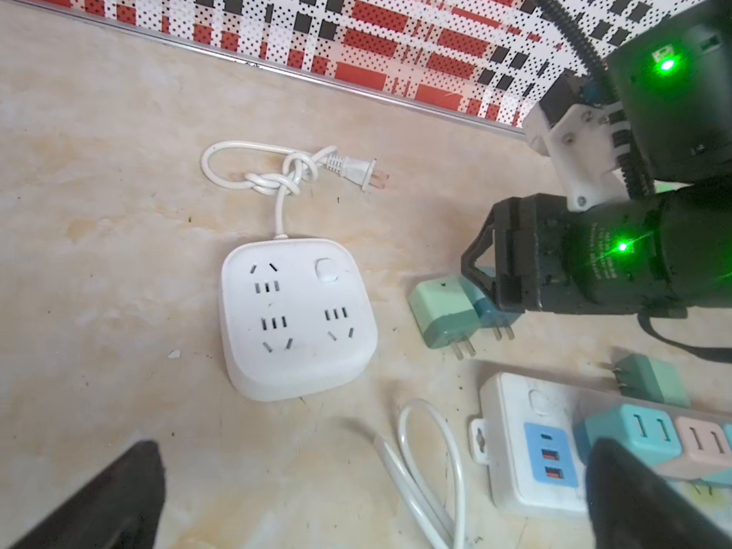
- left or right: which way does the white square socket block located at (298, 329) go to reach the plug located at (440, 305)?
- Right.
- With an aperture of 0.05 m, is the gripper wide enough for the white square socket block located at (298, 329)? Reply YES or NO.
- NO.
